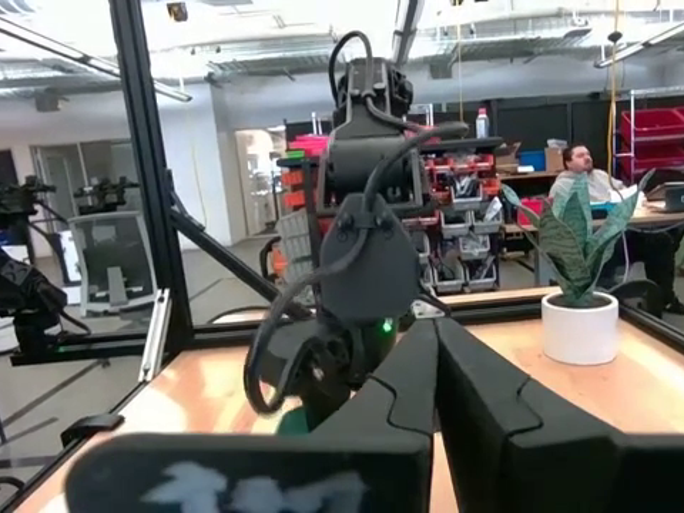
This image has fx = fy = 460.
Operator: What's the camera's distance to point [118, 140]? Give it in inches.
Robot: Approx. 192.6 inches.
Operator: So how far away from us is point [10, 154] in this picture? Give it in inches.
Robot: Approx. 189.9 inches.
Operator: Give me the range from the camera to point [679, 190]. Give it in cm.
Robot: Approx. 213.8 centimetres.
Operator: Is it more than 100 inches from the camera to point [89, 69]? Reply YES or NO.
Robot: YES.
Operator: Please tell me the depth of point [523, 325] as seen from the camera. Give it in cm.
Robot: Approx. 71.9 centimetres.
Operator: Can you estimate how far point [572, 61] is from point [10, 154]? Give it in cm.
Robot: Approx. 562.9 centimetres.
